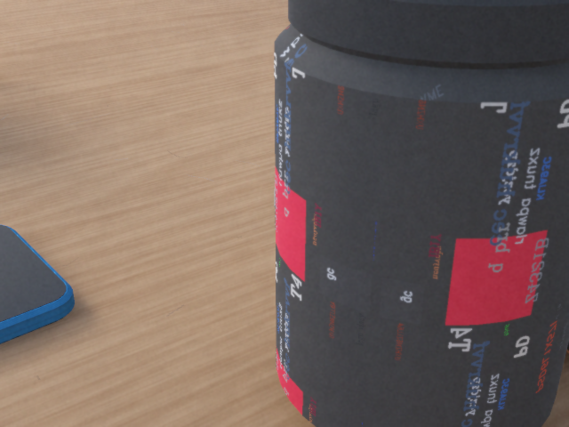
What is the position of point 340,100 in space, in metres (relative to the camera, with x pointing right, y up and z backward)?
(0.012, 0.024, -0.154)

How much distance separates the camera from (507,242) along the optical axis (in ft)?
0.52

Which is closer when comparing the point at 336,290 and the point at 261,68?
the point at 336,290

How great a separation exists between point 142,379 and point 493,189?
13.0 centimetres

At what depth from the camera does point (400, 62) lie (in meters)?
0.15

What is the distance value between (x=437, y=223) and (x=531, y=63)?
0.04 m

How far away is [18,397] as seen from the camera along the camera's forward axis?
22.1 centimetres

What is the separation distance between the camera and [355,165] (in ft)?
0.52

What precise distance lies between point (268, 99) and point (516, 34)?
12.96 inches

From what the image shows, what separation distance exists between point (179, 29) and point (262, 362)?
444mm

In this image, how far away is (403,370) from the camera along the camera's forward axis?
0.18 metres

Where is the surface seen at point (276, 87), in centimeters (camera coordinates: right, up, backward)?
(-0.2, 3.1, -17.9)

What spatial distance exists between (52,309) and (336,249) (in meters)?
0.12

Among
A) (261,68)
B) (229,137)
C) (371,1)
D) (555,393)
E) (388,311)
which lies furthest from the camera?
(261,68)

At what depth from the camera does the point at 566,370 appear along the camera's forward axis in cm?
23.2

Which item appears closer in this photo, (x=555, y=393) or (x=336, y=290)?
(x=336, y=290)

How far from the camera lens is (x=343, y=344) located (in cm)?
18.1

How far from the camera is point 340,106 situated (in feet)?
0.51

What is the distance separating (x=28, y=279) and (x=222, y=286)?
7.1cm

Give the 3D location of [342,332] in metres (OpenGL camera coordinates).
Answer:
(0.014, -0.029, -0.180)

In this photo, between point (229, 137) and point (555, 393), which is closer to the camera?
point (555, 393)

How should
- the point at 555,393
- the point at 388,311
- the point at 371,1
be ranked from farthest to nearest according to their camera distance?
the point at 555,393 > the point at 388,311 > the point at 371,1

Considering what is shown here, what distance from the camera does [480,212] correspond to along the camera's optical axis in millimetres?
154
